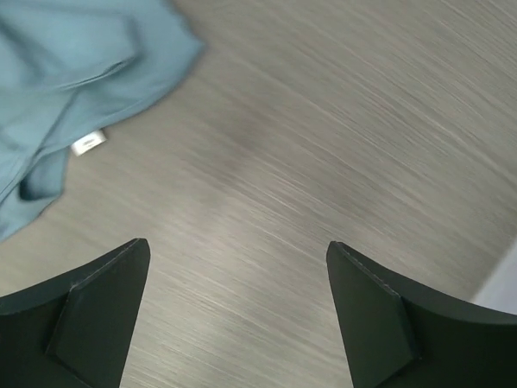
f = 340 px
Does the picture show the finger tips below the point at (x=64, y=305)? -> No
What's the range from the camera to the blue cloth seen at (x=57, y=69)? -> 27.9 centimetres
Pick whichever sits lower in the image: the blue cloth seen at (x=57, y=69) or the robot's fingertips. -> The robot's fingertips
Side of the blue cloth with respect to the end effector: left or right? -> Left
